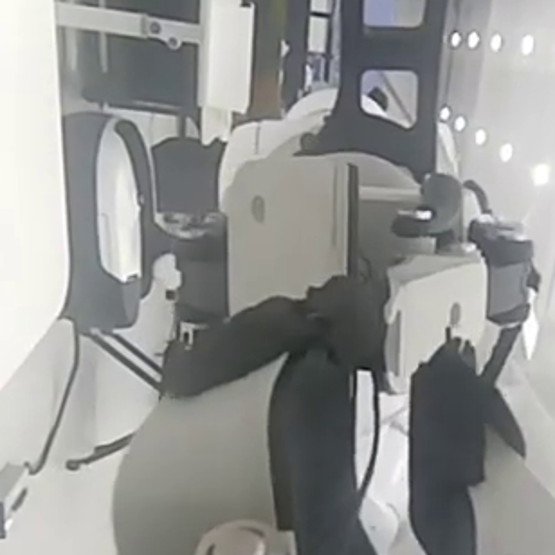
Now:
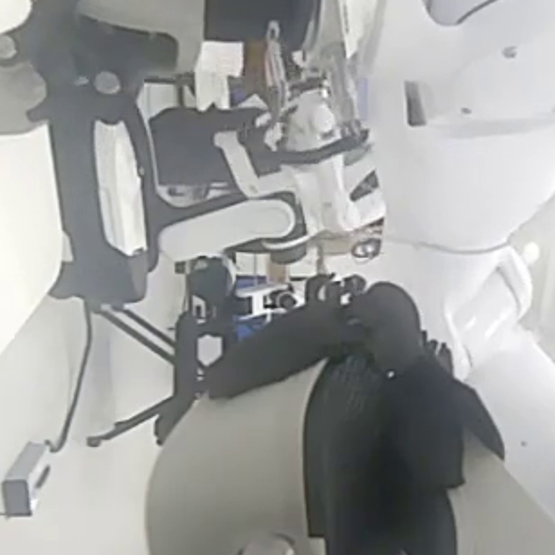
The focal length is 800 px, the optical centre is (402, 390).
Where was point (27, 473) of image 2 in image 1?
[4, 494]
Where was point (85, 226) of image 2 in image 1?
[83, 251]
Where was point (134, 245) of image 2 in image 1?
[128, 272]
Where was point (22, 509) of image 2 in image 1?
out of view
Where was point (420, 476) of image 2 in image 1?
moved
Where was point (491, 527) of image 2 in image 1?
moved
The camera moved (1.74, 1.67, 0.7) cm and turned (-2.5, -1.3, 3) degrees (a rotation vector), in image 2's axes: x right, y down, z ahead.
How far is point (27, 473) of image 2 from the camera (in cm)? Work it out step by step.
Same point in image 1: (4, 494)
Lens distortion: small
Corrected for the turn = (4, 494) rotated by (2.5, 1.3, -3) degrees = (33, 478)
Disparity in x = 33 - 27 = 6 px, too small to triangulate
Estimated depth ≈ 255.6 cm
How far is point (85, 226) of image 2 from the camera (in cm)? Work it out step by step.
Same point in image 1: (83, 251)
Lens distortion: small
Corrected for the turn = (83, 251) rotated by (2.5, 1.3, -3) degrees = (94, 233)
Disparity in x = 94 - 85 = 9 px, too small to triangulate
Estimated depth ≈ 259.4 cm
